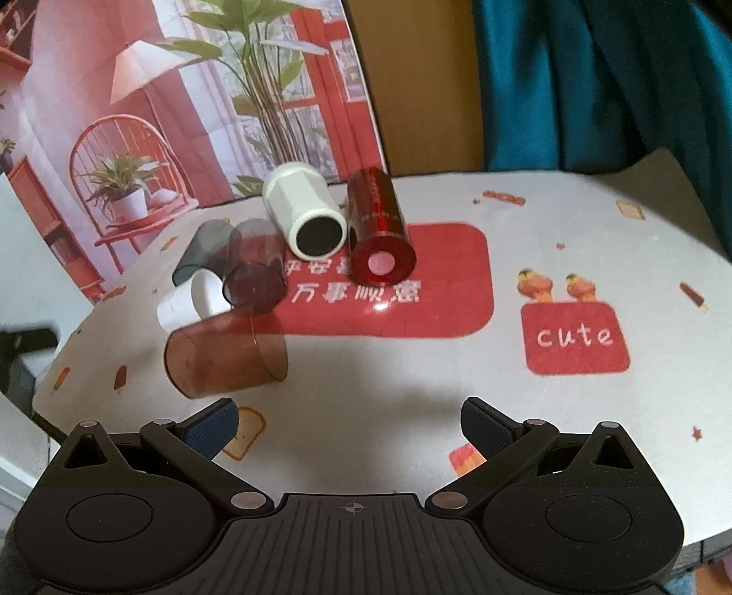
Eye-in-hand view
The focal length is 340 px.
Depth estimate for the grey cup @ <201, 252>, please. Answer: It's 0.358 meters away.
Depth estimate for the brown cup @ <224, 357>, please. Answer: It's 0.243 meters away.
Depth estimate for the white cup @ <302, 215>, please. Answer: It's 0.337 meters away.
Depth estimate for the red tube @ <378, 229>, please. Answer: It's 0.298 meters away.
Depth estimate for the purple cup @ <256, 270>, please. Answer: It's 0.311 meters away.
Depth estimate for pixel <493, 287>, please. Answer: It's 0.293 meters away.
